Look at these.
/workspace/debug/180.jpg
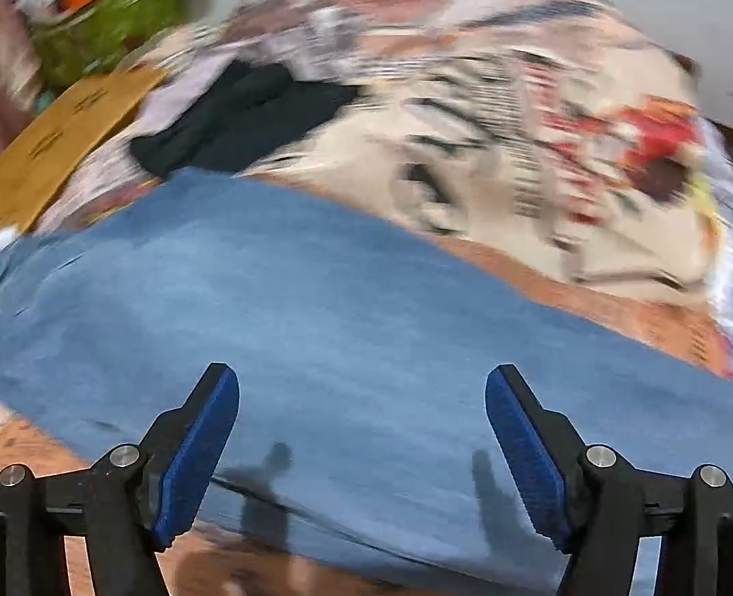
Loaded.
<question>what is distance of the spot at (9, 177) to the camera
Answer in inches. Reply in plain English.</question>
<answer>The spot at (9, 177) has a depth from the camera of 21.3 inches.</answer>
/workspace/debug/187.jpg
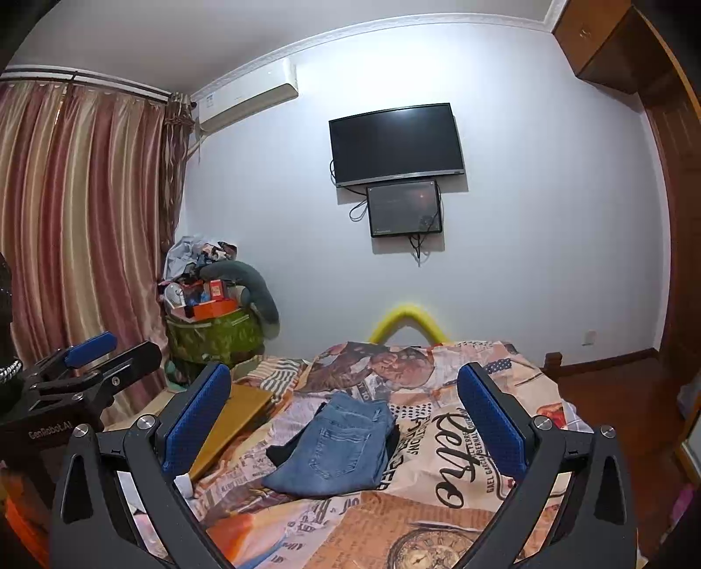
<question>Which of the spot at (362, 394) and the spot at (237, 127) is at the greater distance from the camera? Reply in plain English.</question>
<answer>In this photo, of the spot at (362, 394) and the spot at (237, 127), the more distant one is the spot at (237, 127).</answer>
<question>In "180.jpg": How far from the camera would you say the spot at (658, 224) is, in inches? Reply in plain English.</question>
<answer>The distance between the lens and the spot at (658, 224) is 12.5 inches.</answer>
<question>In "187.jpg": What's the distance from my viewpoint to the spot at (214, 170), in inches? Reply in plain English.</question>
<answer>The distance between the lens and the spot at (214, 170) is 70.8 inches.</answer>
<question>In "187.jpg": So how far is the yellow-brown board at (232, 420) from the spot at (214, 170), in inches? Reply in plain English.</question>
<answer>Straight-line distance, the yellow-brown board at (232, 420) to the spot at (214, 170): 72.6 inches.</answer>
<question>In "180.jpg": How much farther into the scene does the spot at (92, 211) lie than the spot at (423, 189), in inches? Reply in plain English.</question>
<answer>Behind the spot at (423, 189), at a greater camera distance, sits the spot at (92, 211), by 3.7 inches.</answer>
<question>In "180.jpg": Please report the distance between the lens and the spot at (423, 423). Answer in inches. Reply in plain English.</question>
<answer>The estimated depth of the spot at (423, 423) from the camera is 7.2 inches.</answer>
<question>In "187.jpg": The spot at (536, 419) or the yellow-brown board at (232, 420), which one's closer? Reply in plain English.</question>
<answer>Between the yellow-brown board at (232, 420) and the spot at (536, 419), the one more in the foreground is the spot at (536, 419).</answer>
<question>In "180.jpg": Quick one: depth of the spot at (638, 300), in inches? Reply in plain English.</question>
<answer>The spot at (638, 300) sits 10.6 inches from the camera.</answer>
